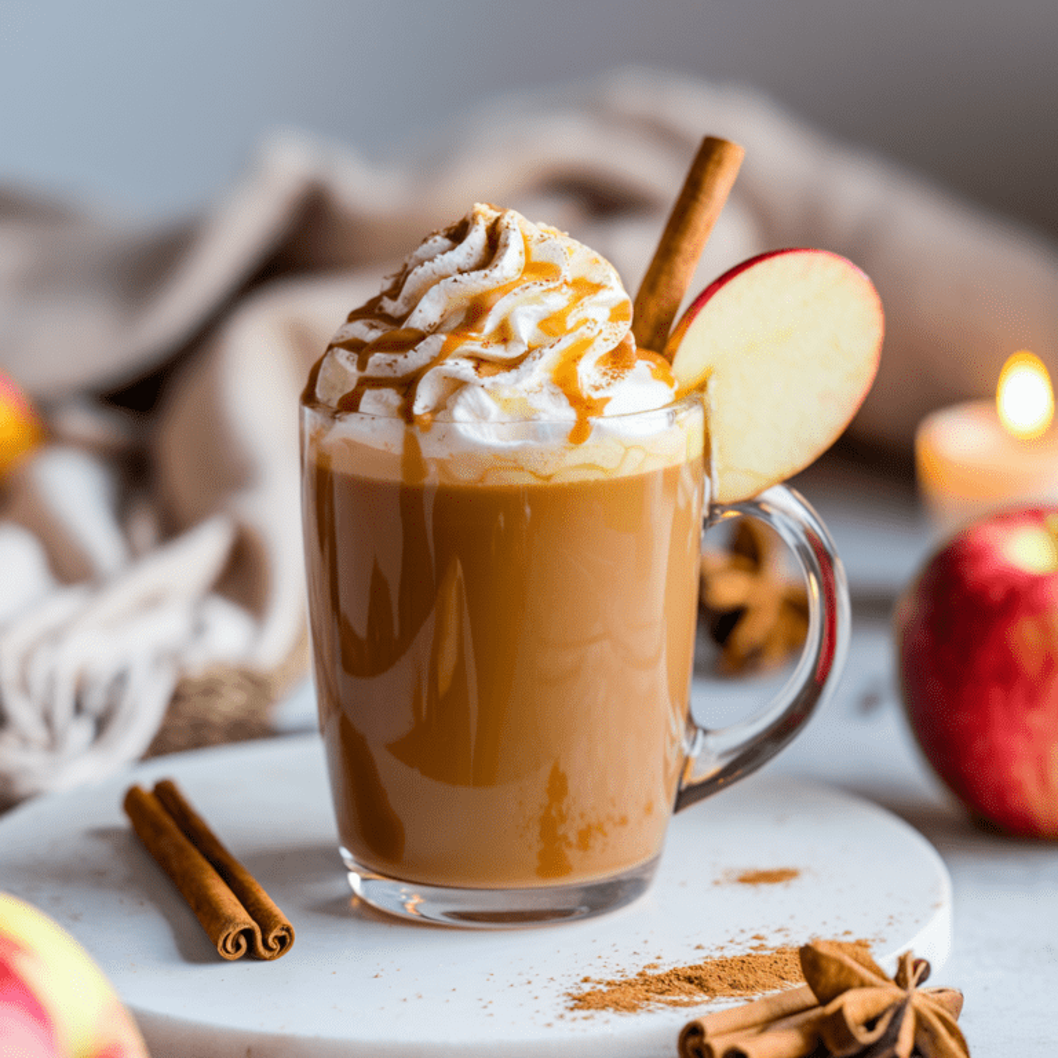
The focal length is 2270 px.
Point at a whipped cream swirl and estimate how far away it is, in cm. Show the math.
Location: (496, 332)
Endpoints: (334, 338), (664, 360)
Span in the image = sqrt((664 - 334)^2 + (360 - 338)^2) = 331 px
Actual span: about 6.7 cm
Depth = focal length * actual span / span in the image = 2270 * 6.7 / 331 = 45.9 cm
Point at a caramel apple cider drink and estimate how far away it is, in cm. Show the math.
Location: (500, 580)
Endpoints: (495, 211), (511, 922)
Span in the image = sqrt((511 - 495)^2 + (922 - 211)^2) = 711 px
Actual span: about 14.7 cm
Depth = focal length * actual span / span in the image = 2270 * 14.7 / 711 = 46.9 cm
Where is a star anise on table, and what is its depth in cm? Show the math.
Location: (880, 1006)
Endpoints: (802, 970), (969, 1050)
Span in the image = sqrt((969 - 802)^2 + (1050 - 970)^2) = 185 px
Actual span: about 3.5 cm
Depth = focal length * actual span / span in the image = 2270 * 3.5 / 185 = 42.9 cm
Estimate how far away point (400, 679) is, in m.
0.47
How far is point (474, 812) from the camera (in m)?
0.47
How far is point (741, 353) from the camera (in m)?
0.49
